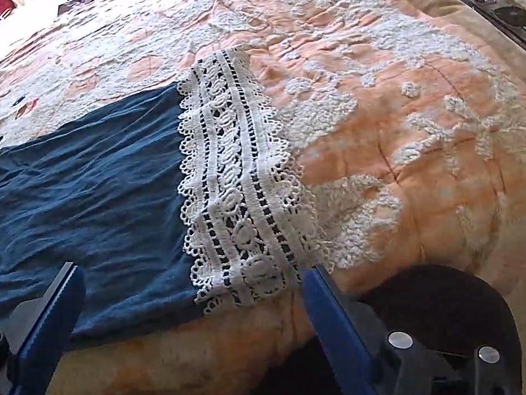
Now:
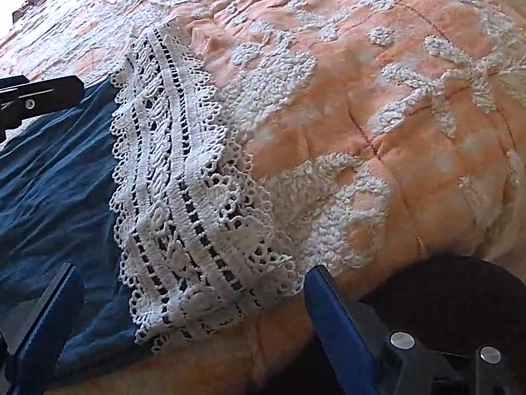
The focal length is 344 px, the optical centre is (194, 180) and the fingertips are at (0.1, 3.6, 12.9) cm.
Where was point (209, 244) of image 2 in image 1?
[274, 223]
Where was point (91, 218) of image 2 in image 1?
[154, 200]
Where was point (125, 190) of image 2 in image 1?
[195, 179]
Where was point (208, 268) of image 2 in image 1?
[270, 241]
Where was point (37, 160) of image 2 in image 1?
[97, 145]
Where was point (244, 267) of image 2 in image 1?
[298, 243]
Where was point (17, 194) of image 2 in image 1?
[72, 172]
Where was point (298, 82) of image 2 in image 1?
[342, 116]
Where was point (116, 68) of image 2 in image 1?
[182, 78]
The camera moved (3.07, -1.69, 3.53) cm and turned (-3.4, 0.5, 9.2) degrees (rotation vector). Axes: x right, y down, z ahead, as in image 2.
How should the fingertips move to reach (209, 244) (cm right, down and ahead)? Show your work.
Match in image 1: (274, 223)
Lens distortion: small
With the camera's turn undone = (274, 223) rotated by (3.4, -0.5, -9.2) degrees = (275, 189)
Shift in x = 275 - 209 = 66 px
Pixels from centre = 275 - 194 = 81 px
Depth = (focal length * move right - pixels from centre * move ahead) / shift = (344 * 3.07 - 81 * 3.53) / 66 = (1056.08 - 285.93) / 66 = 770.15 / 66 = 11.7 cm
Right of the camera = (x - centre x) * depth / focal length = (209 - 194) * 11.7 / 344 = 0.5 cm
Down from the camera = (y - centre y) * depth / focal length = (244 - 180) * 11.7 / 344 = 2.2 cm
From the fingertips = (right, down, depth) - fingertips = (0.5, 2.2, 11.7) - (0.1, 3.6, 12.9) = (0.4, -1.4, -1.2) cm
Between the fingers? maybe
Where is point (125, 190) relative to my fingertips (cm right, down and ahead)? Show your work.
Match in image 1: (195, 179)
Lens distortion: small
With the camera's turn undone = (195, 179) rotated by (3.4, -0.5, -9.2) degrees = (190, 159)
Shift in x = 190 - 125 = 65 px
Pixels from centre = 190 - 194 = -4 px
Depth = (focal length * move right - pixels from centre * move ahead) / shift = (344 * 3.07 - (-4) * 3.53) / 65 = (1056.08 - (-14.12)) / 65 = 1070.2 / 65 = 16.5 cm
Right of the camera = (x - centre x) * depth / focal length = (125 - 194) * 16.5 / 344 = -3.3 cm
Down from the camera = (y - centre y) * depth / focal length = (190 - 180) * 16.5 / 344 = 0.5 cm
From the fingertips = (right, down, depth) - fingertips = (-3.3, 0.5, 16.5) - (0.1, 3.6, 12.9) = (-3.4, -3.1, 3.6) cm
Between the fingers? no
